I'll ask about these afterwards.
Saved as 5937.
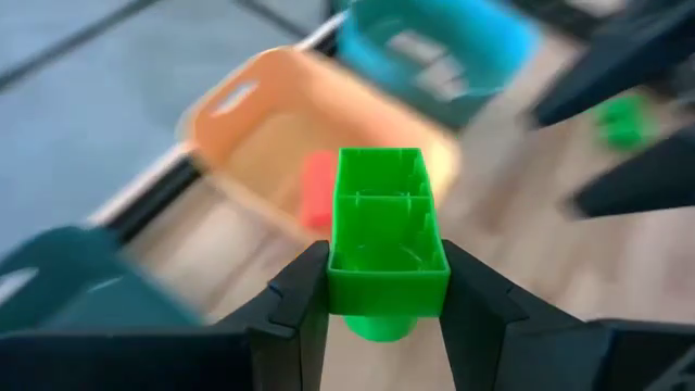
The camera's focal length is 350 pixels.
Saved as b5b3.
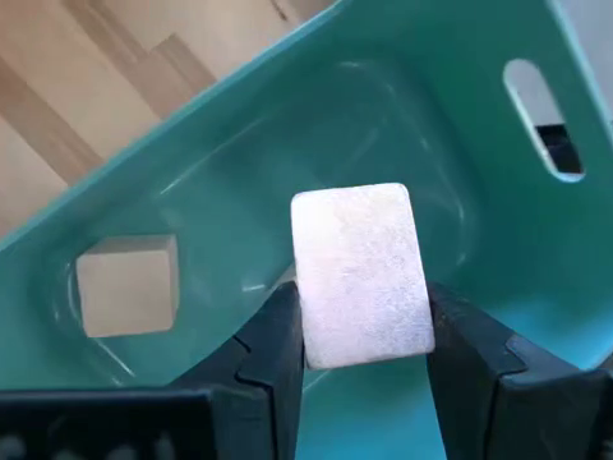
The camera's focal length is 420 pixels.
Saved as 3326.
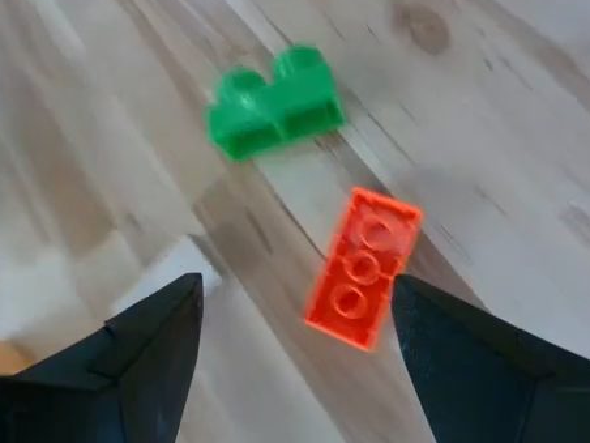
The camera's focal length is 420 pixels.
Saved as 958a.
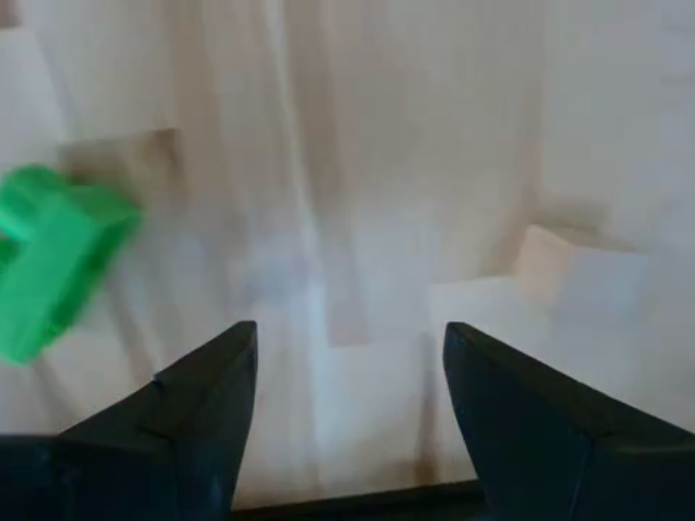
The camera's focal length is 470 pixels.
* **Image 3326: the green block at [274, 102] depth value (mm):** 196
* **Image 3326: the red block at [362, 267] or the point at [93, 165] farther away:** point at [93, 165]
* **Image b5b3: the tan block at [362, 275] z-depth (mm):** 96
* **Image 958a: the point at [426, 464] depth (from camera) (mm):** 225
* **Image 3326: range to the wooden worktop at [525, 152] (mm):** 195
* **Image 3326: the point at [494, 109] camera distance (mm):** 201
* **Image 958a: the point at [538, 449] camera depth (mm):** 73
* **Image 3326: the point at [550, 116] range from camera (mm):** 194
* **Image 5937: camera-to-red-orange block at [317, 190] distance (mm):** 320
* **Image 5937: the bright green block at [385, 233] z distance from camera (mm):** 102
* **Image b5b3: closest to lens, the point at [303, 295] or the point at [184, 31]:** point at [303, 295]
